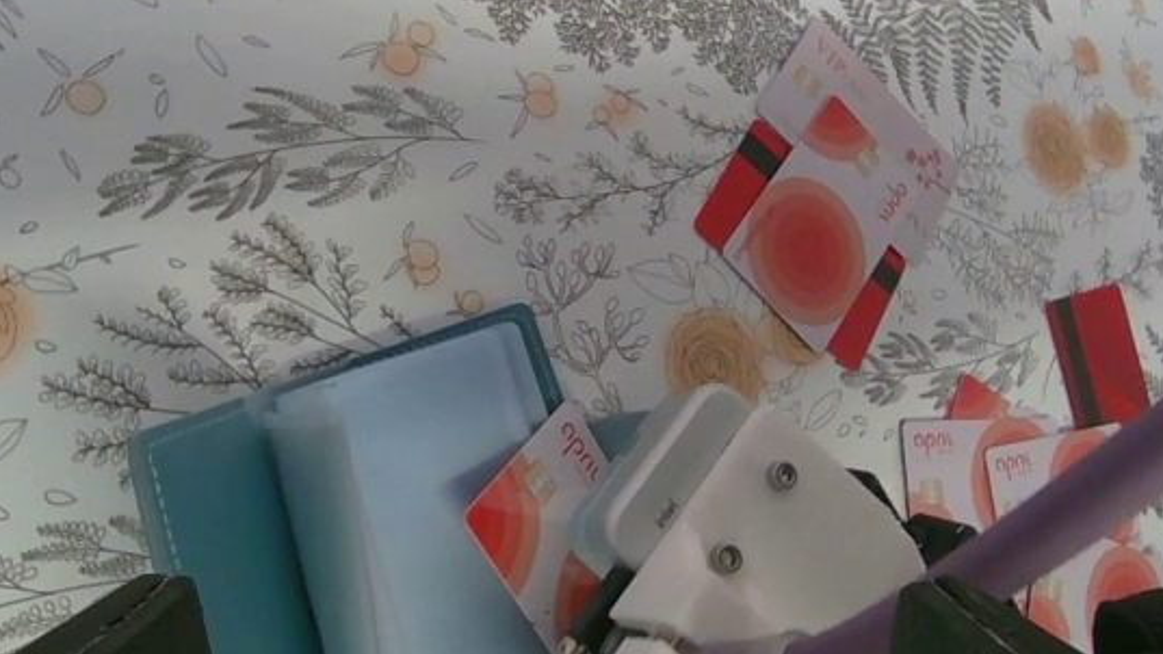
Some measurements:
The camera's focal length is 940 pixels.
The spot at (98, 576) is 0.0 centimeters above the table.
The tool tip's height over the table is 17.0 centimeters.
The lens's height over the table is 25.9 centimeters.
